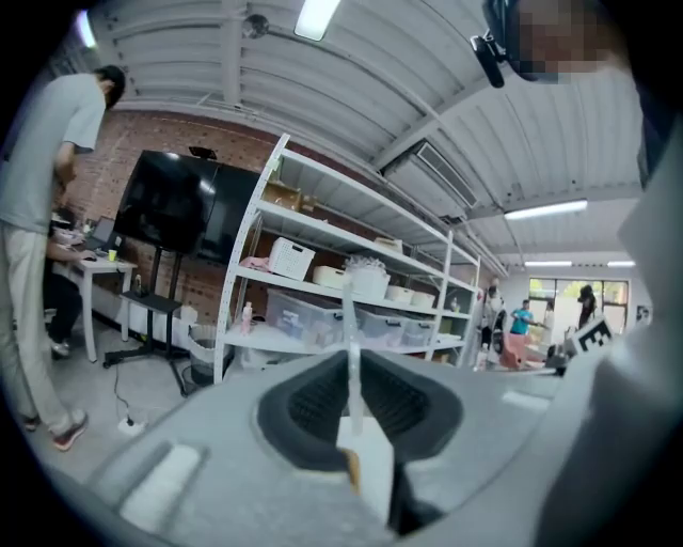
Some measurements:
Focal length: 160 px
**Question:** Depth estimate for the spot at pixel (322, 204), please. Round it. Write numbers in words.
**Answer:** one hundred fifty-eight centimetres

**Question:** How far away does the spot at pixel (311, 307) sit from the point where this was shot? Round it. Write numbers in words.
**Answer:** ninety-seven centimetres

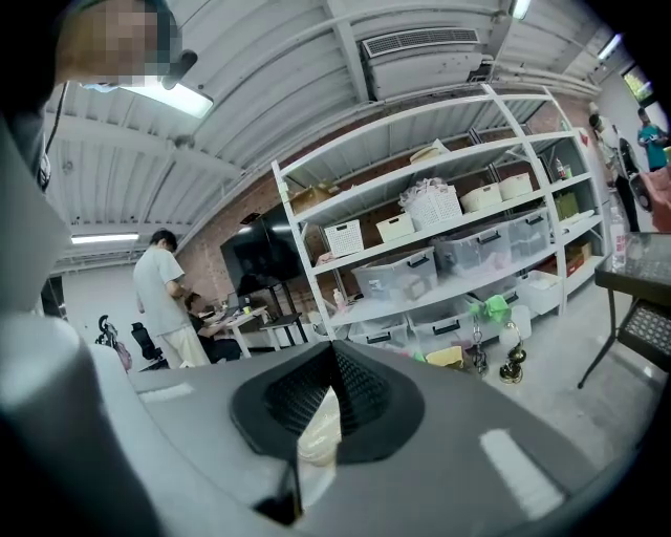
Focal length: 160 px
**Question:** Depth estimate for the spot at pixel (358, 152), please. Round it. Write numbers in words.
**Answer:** one hundred seventeen centimetres

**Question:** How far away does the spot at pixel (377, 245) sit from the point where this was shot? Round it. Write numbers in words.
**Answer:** ninety-seven centimetres

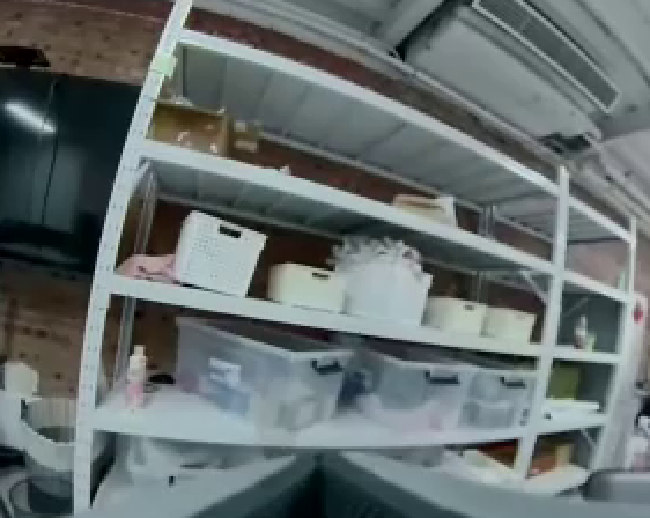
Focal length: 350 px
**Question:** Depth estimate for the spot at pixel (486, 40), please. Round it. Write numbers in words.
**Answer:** one hundred sixty-one centimetres

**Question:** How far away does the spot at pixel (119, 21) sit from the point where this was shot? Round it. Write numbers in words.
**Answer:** one hundred forty-five centimetres

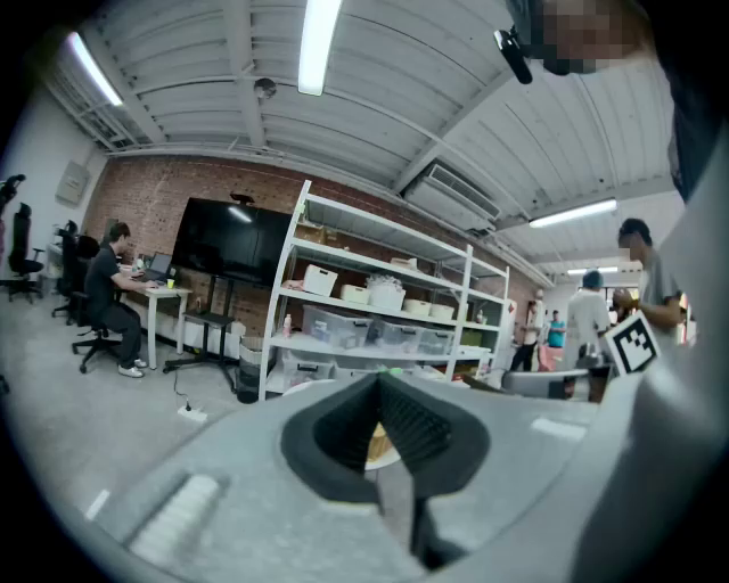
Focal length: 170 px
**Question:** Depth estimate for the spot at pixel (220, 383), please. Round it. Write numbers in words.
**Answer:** one hundred nineteen centimetres

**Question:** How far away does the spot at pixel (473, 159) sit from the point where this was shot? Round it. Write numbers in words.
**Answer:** one hundred fifty-one centimetres

